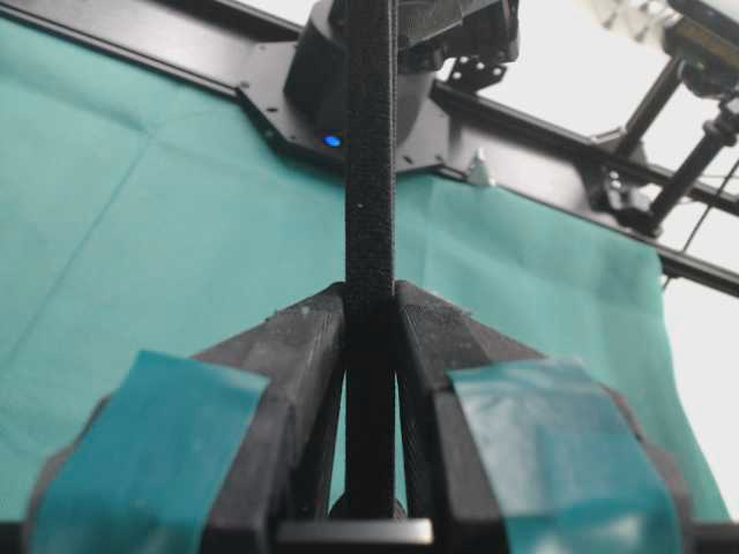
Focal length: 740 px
* **estimated 3D distance, the spot at (706,513) to the spot at (179,341):** 37.2 centimeters
* **closest between the spot at (253,22) and the spot at (706,513):** The spot at (706,513)
* **depth at the spot at (569,312):** 60.5 centimeters
* **nearest pick (the spot at (312,146), the spot at (179,341)):** The spot at (179,341)
